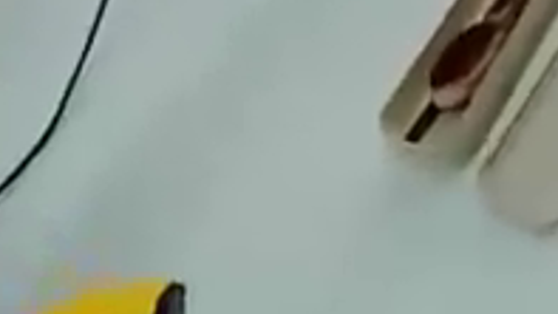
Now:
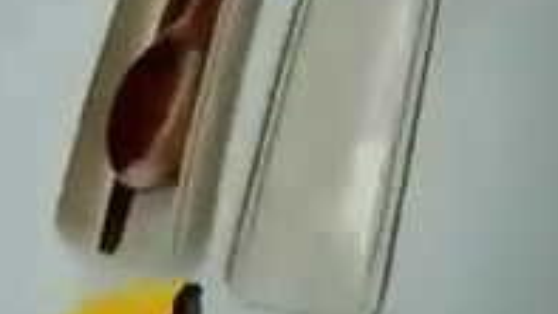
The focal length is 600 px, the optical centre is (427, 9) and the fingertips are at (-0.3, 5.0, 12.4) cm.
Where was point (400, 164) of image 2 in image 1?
out of view
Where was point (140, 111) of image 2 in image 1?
[456, 63]
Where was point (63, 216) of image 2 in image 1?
[386, 116]
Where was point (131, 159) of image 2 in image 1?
[445, 88]
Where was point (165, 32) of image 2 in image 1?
[488, 18]
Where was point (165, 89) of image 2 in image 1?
[477, 53]
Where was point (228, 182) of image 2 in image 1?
[502, 118]
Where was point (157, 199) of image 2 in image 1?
[453, 117]
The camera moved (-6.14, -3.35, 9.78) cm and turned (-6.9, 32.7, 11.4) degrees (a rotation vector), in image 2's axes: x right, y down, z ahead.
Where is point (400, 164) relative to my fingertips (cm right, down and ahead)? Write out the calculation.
Same point in image 1: out of view, so can't triangulate
Estimated depth: about 20.6 cm
Right of the camera = (x - centre x) * depth / focal length = (400 - 427) * 20.6 / 600 = -0.9 cm
Down from the camera = (y - centre y) * depth / focal length = (164 - 9) * 20.6 / 600 = 5.3 cm
Offset = (right, down, depth) - fingertips = (-0.9, 5.3, 20.6) - (-0.3, 5.0, 12.4) = (-0.6, 0.3, 8.2) cm
If I closed now, would that point be between the fingertips? no
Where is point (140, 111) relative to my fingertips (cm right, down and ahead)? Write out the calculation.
Same point in image 1: (456, 63)
Lens distortion: too large to triangulate
Estimated depth: about 19.7 cm
Right of the camera: about -10.4 cm
Down from the camera: about 3.7 cm
Offset = (right, down, depth) - fingertips = (-10.4, 3.7, 19.7) - (-0.3, 5.0, 12.4) = (-10.1, -1.3, 7.3) cm
If I closed now, would that point be between the fingertips? no
